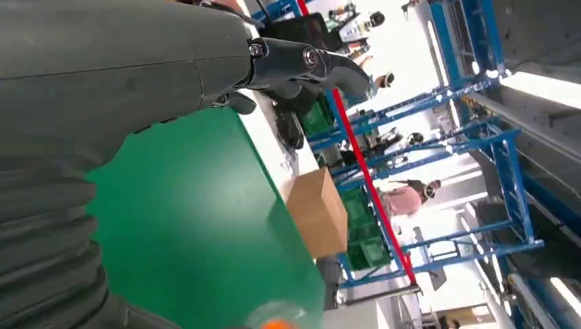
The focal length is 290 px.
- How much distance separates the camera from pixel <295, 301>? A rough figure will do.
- 80 centimetres
